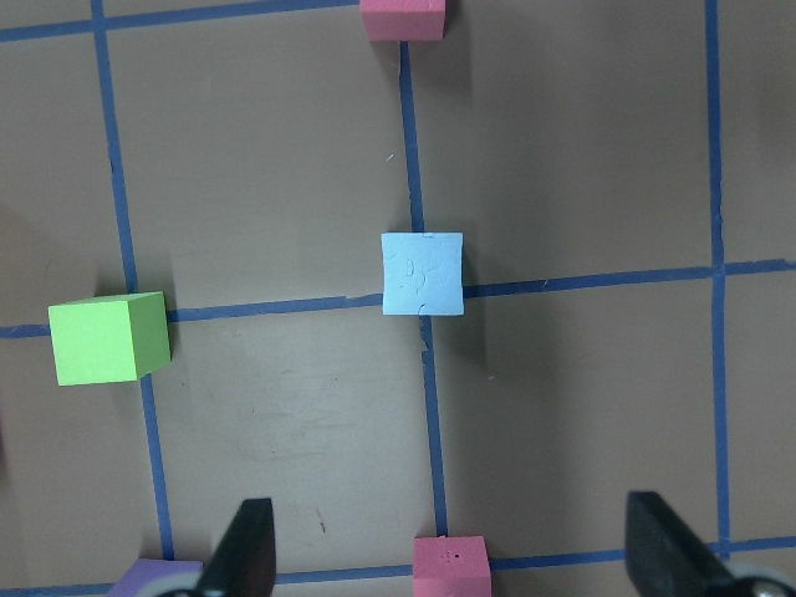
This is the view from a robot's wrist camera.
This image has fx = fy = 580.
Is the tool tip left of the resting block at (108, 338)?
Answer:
no
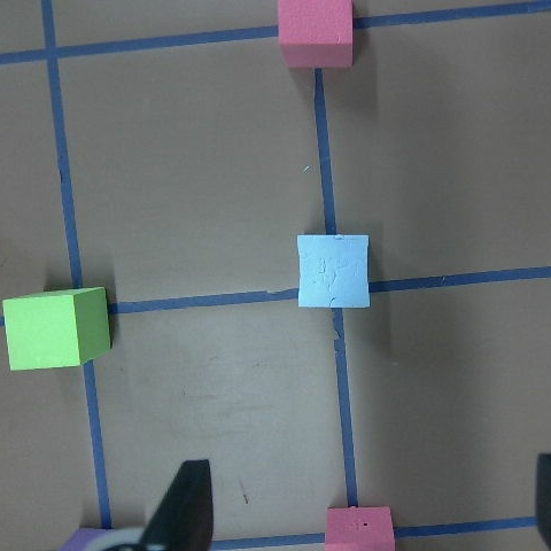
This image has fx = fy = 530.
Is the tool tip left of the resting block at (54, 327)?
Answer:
no
